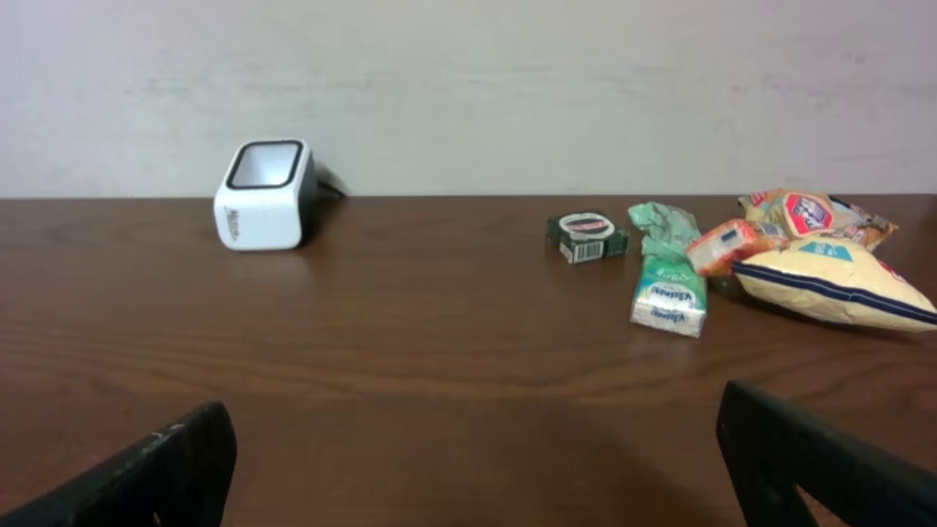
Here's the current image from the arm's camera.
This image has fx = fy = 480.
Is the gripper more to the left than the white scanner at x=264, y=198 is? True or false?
False.
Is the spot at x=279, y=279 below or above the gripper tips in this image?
Above.
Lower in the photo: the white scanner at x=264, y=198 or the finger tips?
The finger tips.
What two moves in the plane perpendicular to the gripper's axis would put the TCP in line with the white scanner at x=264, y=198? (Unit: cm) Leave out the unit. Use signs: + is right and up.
-20.3, -6.8
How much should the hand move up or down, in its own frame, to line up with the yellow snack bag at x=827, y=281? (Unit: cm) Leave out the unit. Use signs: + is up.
-8.2
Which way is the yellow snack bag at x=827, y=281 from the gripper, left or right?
right
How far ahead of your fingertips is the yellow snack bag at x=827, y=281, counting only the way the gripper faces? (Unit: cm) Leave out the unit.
23.0
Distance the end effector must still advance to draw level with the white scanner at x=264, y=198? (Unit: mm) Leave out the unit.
385
